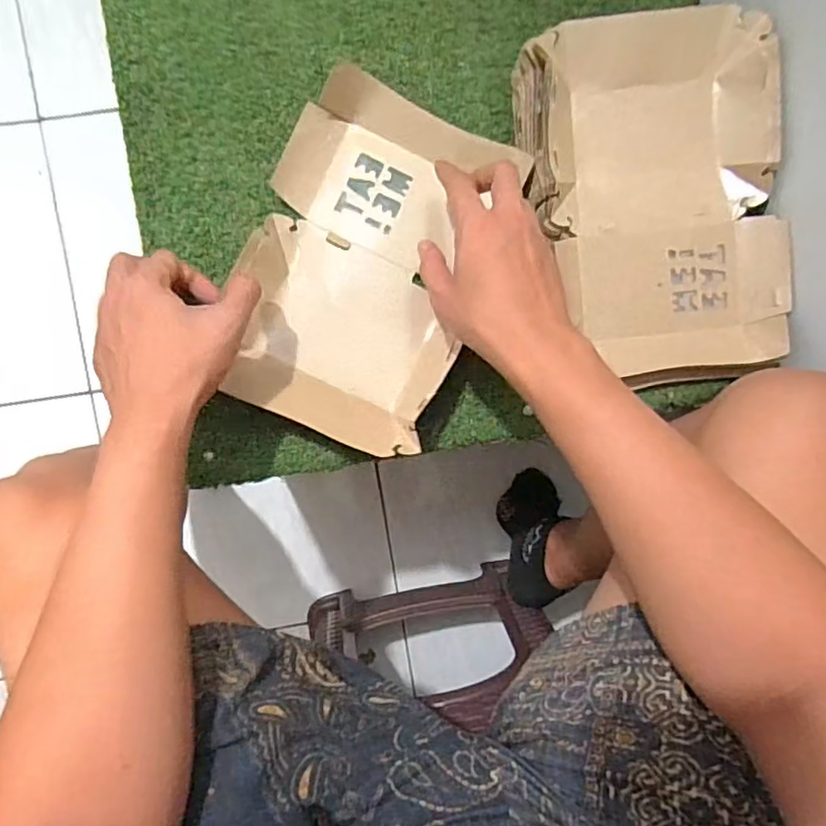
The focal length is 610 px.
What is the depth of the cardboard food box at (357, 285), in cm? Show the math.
Opposite edges: (424, 111), (299, 425)
True size ≈ 28.3 cm
Apparent size = √((424 - 299)² + (425 - 111)²) = 338 px
Distance from the camera = focal length · true size / apparent size = 610 · 28.3 / 338 = 51.1 cm
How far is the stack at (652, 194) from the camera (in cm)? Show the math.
Opposite edges: (652, 10), (652, 385)
True size ≈ 32.2 cm
Apparent size = 385 - 10 = 375 px
Distance from the camera = focal length · true size / apparent size = 610 · 32.2 / 375 = 52.4 cm
